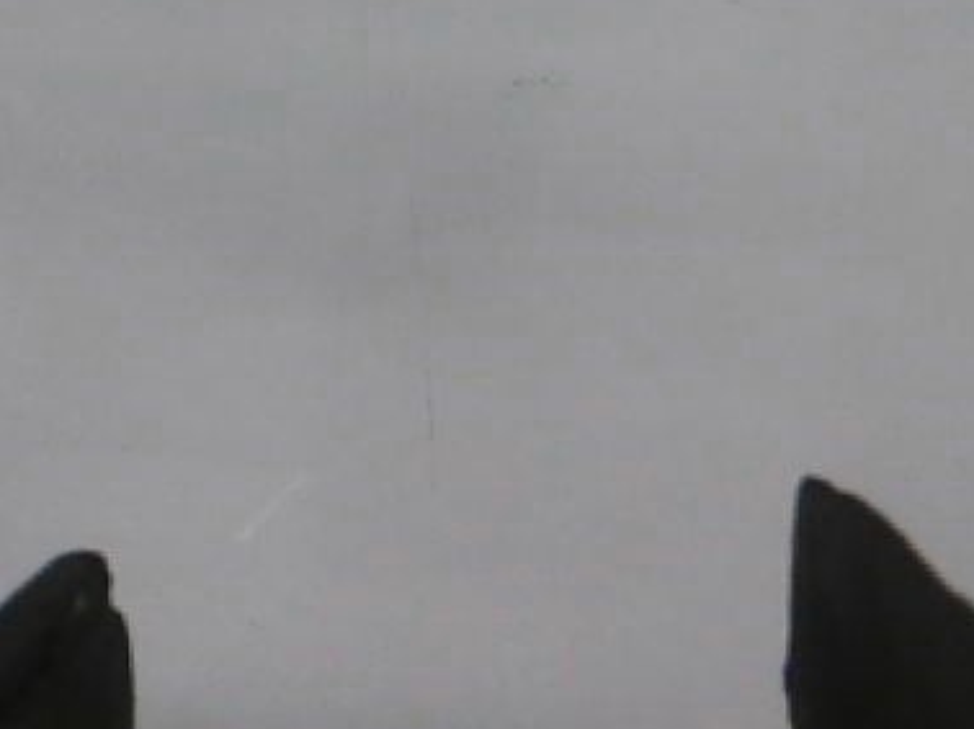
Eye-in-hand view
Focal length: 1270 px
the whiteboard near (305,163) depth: 13 inches.
